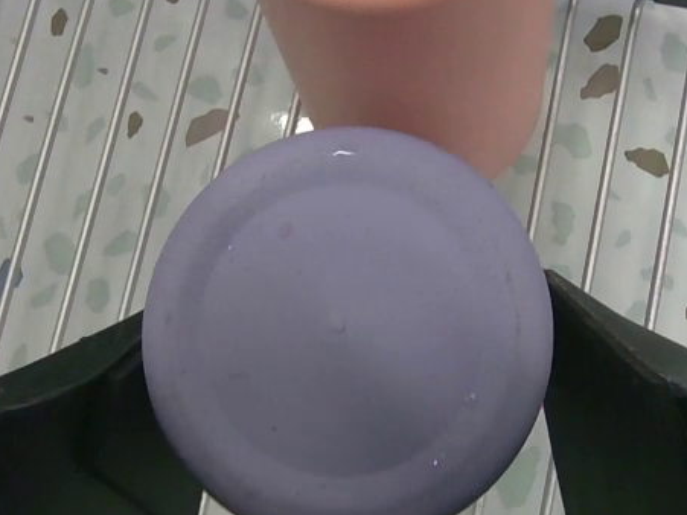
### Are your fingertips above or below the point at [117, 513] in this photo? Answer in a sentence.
The fingertips appear above the point at [117, 513] in the photo.

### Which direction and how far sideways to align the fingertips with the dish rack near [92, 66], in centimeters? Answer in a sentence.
The arm's lateral step to align the jaws with the dish rack near [92, 66] is 13.9 cm left.

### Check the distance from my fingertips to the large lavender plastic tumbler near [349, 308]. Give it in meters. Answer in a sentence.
The large lavender plastic tumbler near [349, 308] lies roughly 0.058 m from the fingertips.

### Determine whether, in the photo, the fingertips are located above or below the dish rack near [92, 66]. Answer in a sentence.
In the photo, the fingertips are below the dish rack near [92, 66].

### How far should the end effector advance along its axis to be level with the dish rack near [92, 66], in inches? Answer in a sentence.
The dish rack near [92, 66] lies ahead of the gripper tips, along the gripper axis, by 6.0 in.

